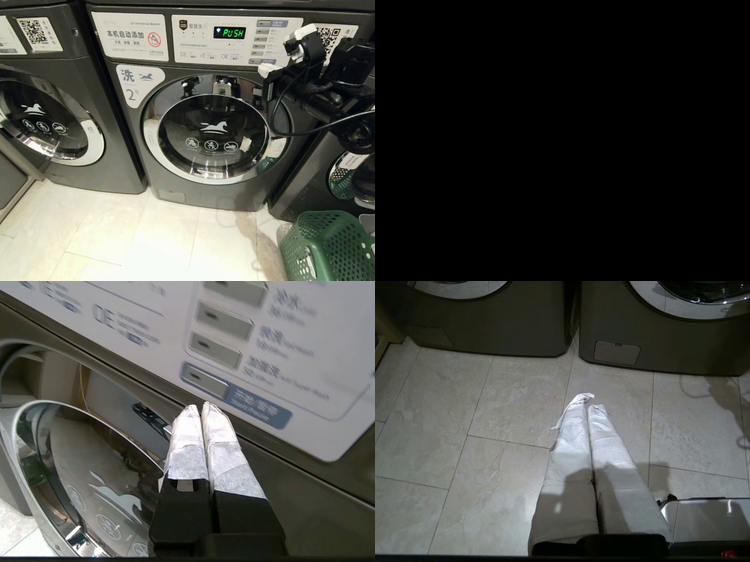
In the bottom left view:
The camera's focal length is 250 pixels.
| 3D distance between the start button at pixel [205, 384] and the spot at [75, 474] | 333 millimetres |
| the spot at [75, 474] camera range | 401 millimetres |
| sensor-to-start button at pixel [205, 384] distance | 150 millimetres |
| shallower of the spot at [17, 416] and the spot at [230, 502] | the spot at [230, 502] |
